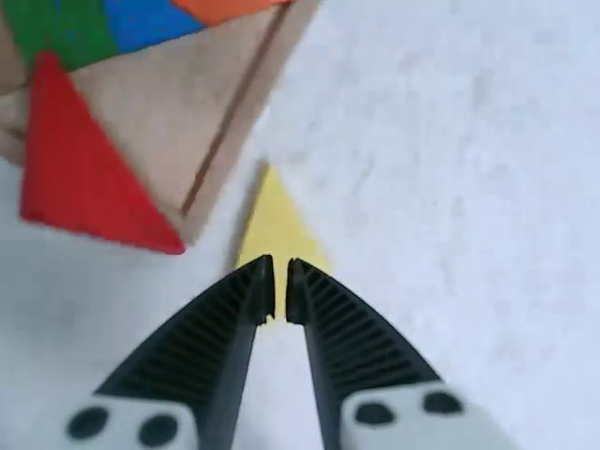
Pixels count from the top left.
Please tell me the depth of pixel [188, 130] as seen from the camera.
Approx. 0.186 m
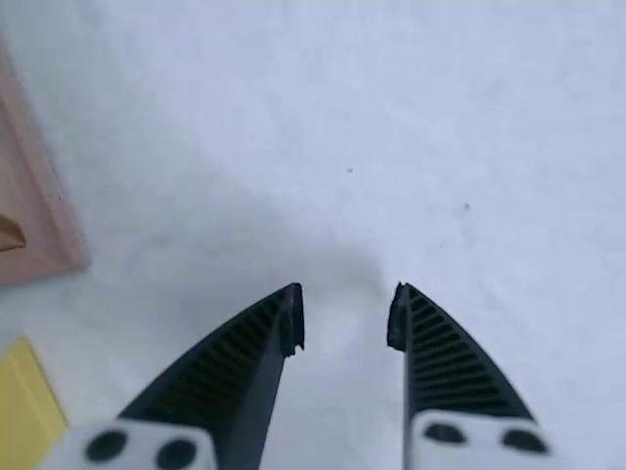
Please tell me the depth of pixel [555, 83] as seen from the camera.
Approx. 0.128 m
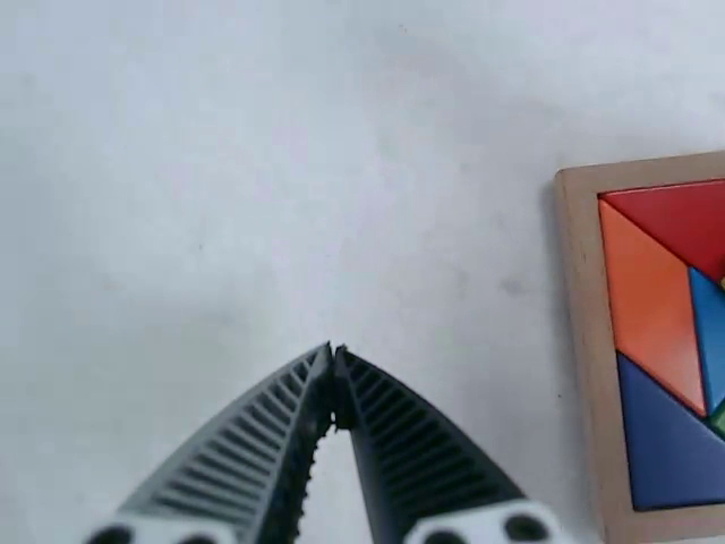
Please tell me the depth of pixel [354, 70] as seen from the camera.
Approx. 0.183 m
